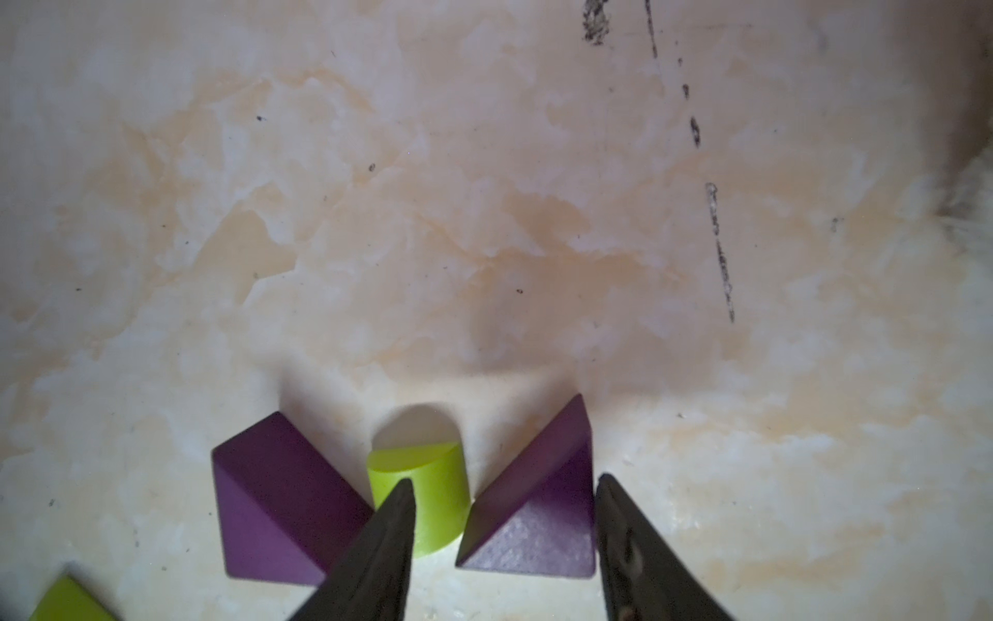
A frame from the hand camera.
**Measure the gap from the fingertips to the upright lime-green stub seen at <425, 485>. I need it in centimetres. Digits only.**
3

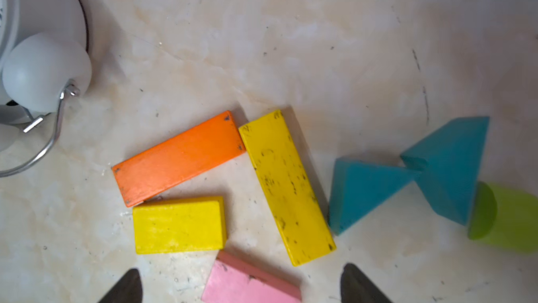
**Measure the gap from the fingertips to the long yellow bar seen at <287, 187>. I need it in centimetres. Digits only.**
8

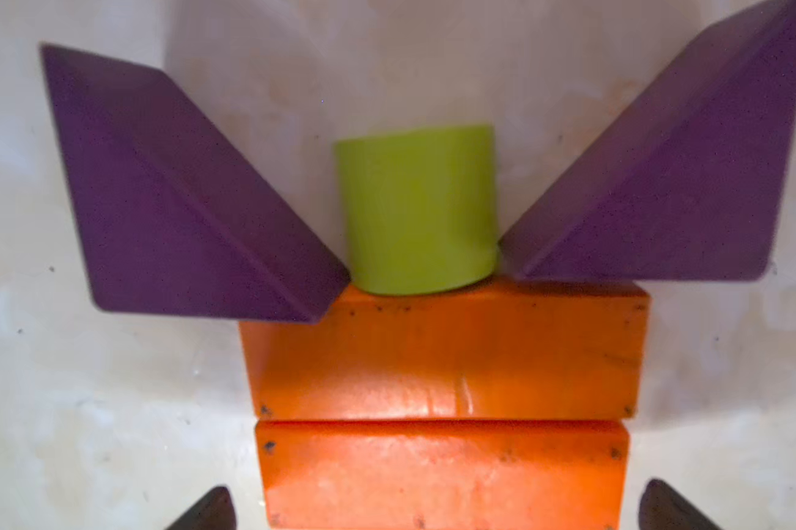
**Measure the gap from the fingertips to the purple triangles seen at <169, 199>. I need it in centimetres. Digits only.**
8

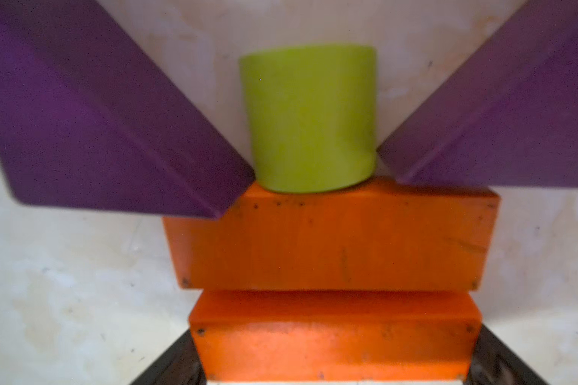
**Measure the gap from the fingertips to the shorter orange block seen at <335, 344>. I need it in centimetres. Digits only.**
2

